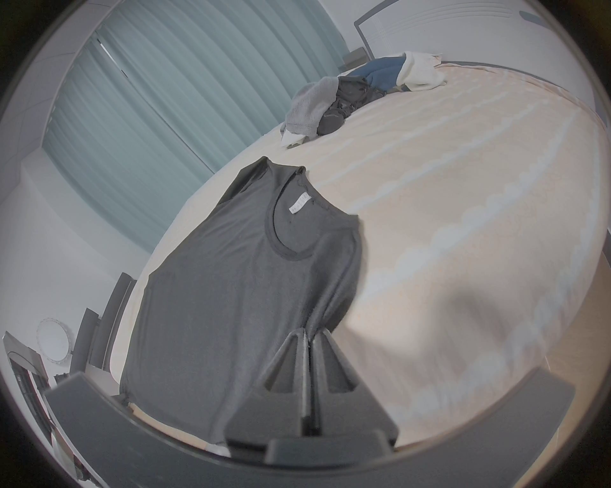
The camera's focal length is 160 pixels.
By my estimate, pixel (215,150) is 128.7 centimeters from the camera.
The estimated depth of pixel (217,254) from the camera is 23.9 centimeters.
In the depth comparison of pixel (452,234) and pixel (263,303), the closer one is pixel (452,234).
Pixel (210,257) is at a depth of 24.8 centimeters.
